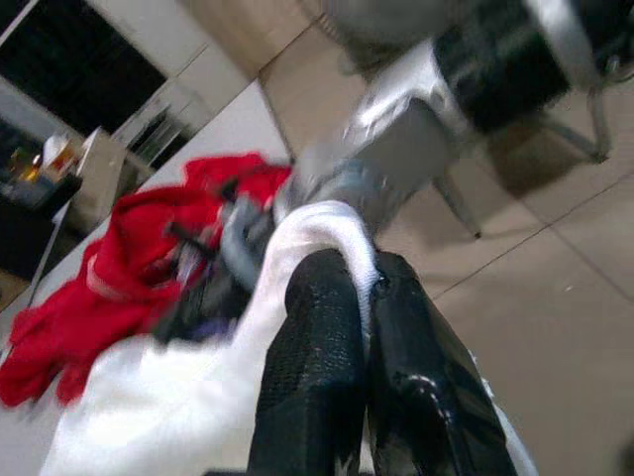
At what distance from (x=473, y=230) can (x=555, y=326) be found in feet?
1.018

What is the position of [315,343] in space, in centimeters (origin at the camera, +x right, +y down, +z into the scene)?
(-0.1, 1.6, 6.1)

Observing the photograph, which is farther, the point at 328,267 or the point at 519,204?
the point at 519,204

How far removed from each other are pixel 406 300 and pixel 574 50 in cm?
15.8

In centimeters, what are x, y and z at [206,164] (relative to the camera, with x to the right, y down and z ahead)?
(-17.1, -11.4, 60.9)

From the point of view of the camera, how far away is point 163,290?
46.9 centimetres

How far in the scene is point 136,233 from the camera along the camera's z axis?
1.612ft

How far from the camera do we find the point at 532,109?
0.628ft

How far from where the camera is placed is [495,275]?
969 millimetres

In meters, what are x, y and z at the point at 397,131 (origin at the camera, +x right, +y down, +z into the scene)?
(0.039, -0.055, 0.203)

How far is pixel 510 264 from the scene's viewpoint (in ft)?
3.155

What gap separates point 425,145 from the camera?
0.209 meters

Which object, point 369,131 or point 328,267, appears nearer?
point 328,267

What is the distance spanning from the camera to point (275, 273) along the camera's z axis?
0.104m

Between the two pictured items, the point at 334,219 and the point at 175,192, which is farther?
the point at 175,192

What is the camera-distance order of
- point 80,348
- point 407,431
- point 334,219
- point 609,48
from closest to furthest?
point 407,431, point 334,219, point 609,48, point 80,348

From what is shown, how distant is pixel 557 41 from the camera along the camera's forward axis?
163 millimetres

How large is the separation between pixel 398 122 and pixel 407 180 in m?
0.034

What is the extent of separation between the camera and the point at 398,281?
0.071 m

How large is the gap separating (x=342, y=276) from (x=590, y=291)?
0.971m

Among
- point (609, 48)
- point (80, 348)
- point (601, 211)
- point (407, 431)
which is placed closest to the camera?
point (407, 431)

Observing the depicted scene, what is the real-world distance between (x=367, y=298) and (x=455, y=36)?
0.551ft

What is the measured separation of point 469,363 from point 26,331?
27.77 inches
